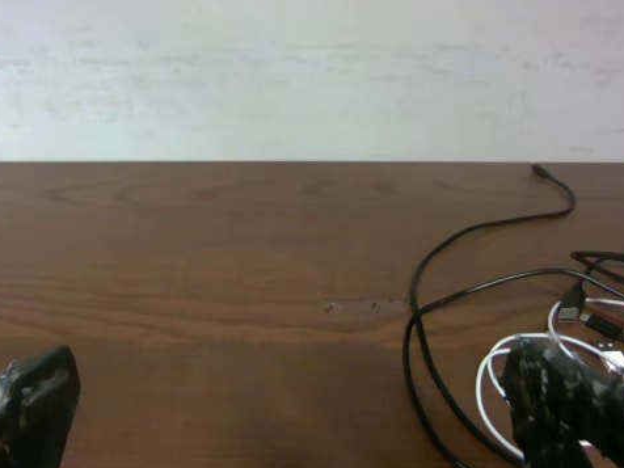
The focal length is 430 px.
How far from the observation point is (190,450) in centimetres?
24.7

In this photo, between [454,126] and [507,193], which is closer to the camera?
[507,193]

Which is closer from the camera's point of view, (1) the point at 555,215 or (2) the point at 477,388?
(2) the point at 477,388

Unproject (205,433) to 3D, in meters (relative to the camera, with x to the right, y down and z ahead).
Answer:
(-0.066, 0.122, 0.257)

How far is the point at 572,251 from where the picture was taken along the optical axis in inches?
17.16

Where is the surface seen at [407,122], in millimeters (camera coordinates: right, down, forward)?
(129, -153, 593)

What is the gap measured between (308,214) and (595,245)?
0.966 feet

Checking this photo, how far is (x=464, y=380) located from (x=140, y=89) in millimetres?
517

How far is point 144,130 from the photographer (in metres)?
0.586

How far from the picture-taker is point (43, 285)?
369 millimetres

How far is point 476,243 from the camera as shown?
44.6cm

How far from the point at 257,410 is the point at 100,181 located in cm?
41.7

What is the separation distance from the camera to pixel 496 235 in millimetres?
459

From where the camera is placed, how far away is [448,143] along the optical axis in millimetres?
610

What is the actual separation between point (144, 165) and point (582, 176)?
1.975ft

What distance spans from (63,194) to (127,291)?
0.240m

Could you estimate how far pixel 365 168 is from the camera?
60.0 centimetres

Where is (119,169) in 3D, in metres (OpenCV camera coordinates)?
(-0.273, -0.091, 0.584)

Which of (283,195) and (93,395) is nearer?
(93,395)

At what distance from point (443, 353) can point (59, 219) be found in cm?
42.5

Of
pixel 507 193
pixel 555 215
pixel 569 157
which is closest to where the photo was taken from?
pixel 555 215

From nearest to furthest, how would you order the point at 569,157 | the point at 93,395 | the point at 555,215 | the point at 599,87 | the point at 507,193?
1. the point at 93,395
2. the point at 555,215
3. the point at 507,193
4. the point at 599,87
5. the point at 569,157

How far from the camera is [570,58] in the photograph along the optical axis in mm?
557
